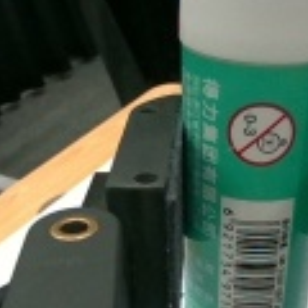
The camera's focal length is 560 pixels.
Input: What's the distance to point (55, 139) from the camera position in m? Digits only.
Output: 2.27
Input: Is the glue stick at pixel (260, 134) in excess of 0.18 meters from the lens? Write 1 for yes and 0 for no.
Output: 0
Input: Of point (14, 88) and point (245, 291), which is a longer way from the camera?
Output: point (14, 88)
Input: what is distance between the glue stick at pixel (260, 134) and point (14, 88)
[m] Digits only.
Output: 2.68
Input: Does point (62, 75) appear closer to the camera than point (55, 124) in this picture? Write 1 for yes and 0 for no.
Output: 0
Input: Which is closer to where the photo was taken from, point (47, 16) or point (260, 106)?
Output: point (260, 106)
